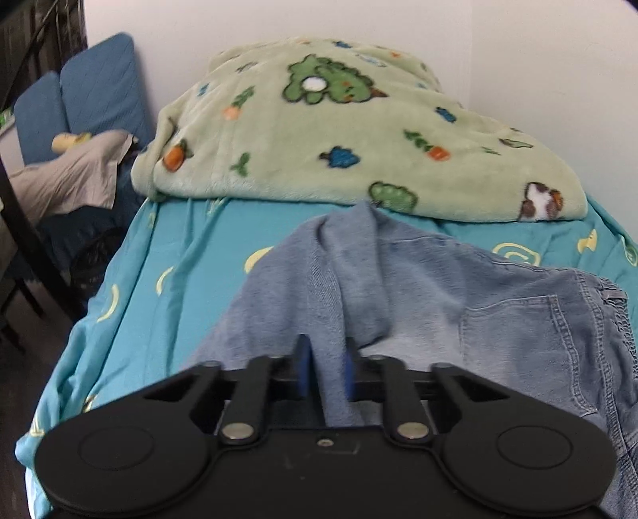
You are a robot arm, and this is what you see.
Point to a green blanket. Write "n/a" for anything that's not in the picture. x=319, y=132
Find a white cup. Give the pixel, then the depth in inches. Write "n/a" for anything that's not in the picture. n/a
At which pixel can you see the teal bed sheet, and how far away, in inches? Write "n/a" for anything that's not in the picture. x=180, y=256, 14.4 inches
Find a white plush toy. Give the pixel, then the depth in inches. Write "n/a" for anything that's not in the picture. n/a
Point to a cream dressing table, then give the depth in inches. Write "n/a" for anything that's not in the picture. n/a
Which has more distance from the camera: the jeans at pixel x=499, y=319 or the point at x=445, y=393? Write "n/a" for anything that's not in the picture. the jeans at pixel x=499, y=319
